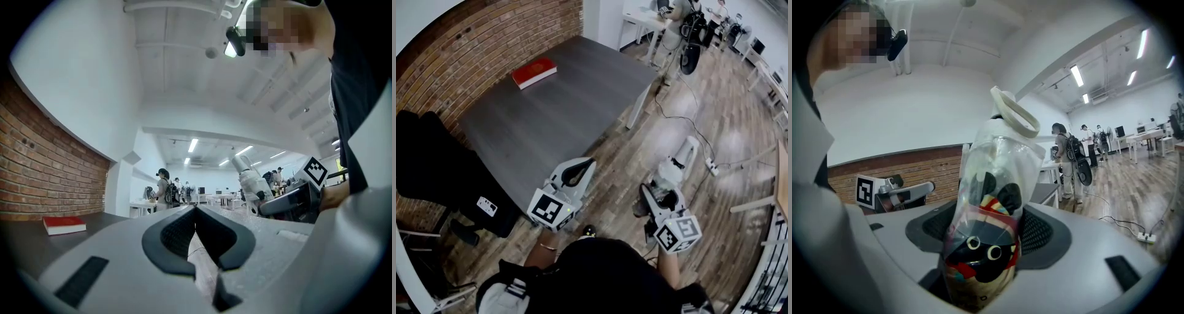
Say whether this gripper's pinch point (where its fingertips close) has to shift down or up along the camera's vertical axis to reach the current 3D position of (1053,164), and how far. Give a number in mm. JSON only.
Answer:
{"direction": "down", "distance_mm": 139}

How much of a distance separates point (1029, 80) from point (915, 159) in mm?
2014

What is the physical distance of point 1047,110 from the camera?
2837mm

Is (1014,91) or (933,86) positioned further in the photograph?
(1014,91)

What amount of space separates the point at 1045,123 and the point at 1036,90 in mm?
1167

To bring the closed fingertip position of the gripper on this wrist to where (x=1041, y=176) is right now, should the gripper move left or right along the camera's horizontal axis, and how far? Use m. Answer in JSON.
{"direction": "right", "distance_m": 1.320}

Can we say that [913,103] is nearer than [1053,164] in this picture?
Yes

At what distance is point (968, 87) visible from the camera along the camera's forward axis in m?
1.440

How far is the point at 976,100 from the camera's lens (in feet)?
4.777

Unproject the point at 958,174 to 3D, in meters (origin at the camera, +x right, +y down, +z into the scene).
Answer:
(-0.423, 0.268, 1.260)

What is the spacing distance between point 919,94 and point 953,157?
1.081 metres

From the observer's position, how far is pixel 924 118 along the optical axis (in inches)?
40.73

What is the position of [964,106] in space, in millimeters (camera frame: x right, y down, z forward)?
(-375, -787, 1336)

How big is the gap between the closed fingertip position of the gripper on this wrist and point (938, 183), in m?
1.240

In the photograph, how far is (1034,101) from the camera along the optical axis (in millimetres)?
2509

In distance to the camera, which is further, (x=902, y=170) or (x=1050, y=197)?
(x=902, y=170)

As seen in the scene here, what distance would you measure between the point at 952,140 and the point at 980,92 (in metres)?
1.084

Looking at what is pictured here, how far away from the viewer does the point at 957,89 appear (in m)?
1.323

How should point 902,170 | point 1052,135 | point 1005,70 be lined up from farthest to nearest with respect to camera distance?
point 1052,135 > point 1005,70 > point 902,170

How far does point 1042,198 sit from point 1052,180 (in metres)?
2.245

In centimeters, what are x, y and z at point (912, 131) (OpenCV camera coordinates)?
(-93.6, -29.9, 94.6)

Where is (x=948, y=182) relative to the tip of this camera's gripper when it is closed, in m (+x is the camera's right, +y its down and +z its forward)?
(-0.533, 0.313, 1.070)

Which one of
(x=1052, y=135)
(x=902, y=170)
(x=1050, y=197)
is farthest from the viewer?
(x=1052, y=135)

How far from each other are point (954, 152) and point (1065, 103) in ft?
16.888

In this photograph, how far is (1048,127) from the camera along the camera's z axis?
2.562 metres

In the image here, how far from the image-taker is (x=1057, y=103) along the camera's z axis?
10.773ft

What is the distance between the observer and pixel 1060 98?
9.402 ft
